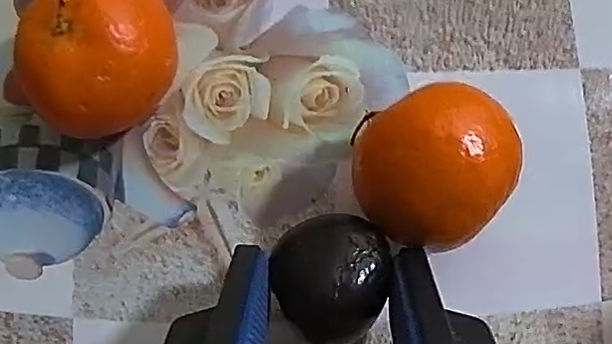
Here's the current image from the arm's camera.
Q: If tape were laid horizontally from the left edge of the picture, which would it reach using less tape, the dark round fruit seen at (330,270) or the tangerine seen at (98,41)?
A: The tangerine.
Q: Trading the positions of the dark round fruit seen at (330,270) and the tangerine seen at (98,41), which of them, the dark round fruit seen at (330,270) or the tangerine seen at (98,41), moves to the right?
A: The tangerine.
